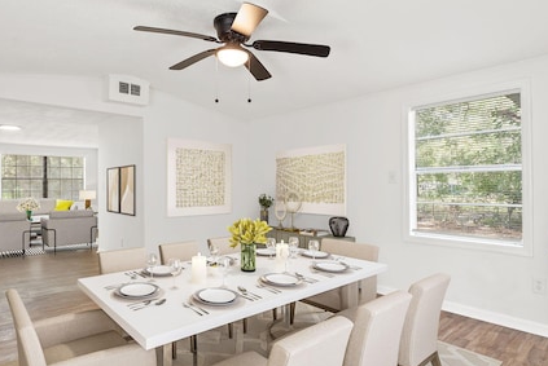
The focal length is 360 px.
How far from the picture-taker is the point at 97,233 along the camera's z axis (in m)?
6.81

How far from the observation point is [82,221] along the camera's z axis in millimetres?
6604

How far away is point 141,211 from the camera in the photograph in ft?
15.9

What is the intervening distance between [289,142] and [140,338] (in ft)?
13.5

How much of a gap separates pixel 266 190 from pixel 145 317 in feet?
13.5

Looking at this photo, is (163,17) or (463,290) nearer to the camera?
(163,17)

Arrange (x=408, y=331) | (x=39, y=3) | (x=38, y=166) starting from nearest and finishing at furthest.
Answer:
1. (x=408, y=331)
2. (x=39, y=3)
3. (x=38, y=166)

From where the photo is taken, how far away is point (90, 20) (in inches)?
109

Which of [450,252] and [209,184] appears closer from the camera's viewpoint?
[450,252]

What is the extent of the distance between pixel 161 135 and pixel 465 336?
13.7 feet

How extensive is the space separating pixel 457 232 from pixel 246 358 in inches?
115

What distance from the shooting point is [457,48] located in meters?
3.14

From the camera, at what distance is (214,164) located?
219 inches

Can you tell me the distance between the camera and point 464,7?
252 centimetres

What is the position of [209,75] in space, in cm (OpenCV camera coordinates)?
(-79, -130, 424)

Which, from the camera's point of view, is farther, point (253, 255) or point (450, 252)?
point (450, 252)

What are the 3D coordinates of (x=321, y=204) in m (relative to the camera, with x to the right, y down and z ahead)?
(0.63, 0.29, 4.89)

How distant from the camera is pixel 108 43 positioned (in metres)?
3.26

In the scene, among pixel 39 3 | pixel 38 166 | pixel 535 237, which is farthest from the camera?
pixel 38 166

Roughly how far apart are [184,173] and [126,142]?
3.38ft

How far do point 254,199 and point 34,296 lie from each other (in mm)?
3241

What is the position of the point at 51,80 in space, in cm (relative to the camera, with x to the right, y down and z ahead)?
(-265, -122, 408)

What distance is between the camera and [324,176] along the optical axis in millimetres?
4844
